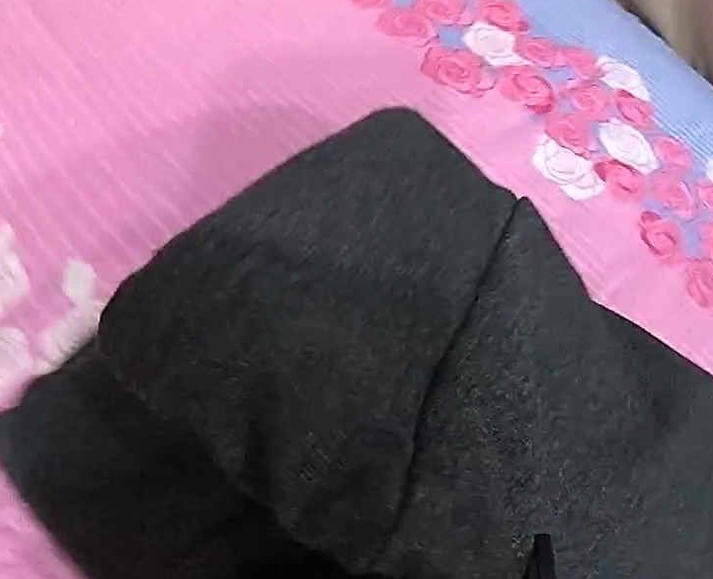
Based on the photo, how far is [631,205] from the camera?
0.302m

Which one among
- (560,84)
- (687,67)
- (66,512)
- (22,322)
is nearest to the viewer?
(66,512)

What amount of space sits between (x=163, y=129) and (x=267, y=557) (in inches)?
6.49

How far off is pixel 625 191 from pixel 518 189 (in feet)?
0.243

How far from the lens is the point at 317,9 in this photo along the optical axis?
29.2cm

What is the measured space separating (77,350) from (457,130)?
19.2cm

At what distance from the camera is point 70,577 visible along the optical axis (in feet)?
0.506

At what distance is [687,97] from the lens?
0.382 meters

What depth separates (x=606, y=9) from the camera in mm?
397

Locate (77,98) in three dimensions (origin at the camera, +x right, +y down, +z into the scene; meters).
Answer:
(-0.119, -0.082, 0.228)

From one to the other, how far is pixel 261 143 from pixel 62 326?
4.14 inches

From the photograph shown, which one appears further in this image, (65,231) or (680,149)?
(680,149)

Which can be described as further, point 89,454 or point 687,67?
point 687,67

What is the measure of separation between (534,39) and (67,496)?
0.337m

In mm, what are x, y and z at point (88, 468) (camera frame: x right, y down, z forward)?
(-83, 48, 167)

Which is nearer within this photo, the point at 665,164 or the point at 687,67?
the point at 665,164

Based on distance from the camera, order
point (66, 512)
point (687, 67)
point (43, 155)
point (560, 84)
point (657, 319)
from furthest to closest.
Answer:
point (687, 67) > point (560, 84) > point (657, 319) > point (43, 155) > point (66, 512)

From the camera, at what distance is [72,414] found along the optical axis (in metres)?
0.173

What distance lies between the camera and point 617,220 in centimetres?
29.2

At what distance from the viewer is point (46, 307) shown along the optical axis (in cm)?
18.9

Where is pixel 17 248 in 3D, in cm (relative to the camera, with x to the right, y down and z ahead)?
(-12.2, -2.0, 19.4)

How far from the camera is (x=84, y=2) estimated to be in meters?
0.252

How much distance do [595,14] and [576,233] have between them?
216 millimetres
